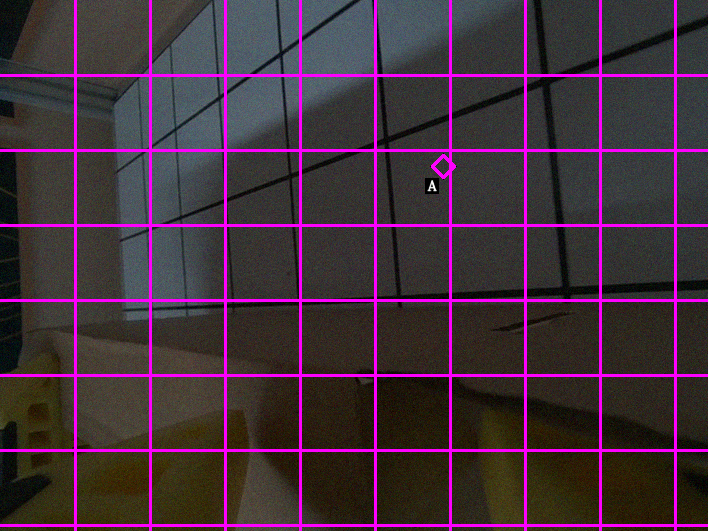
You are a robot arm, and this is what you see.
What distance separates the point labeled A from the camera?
24.8 cm
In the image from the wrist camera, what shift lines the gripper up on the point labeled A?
right: 4.8 cm; up: 1.4 cm
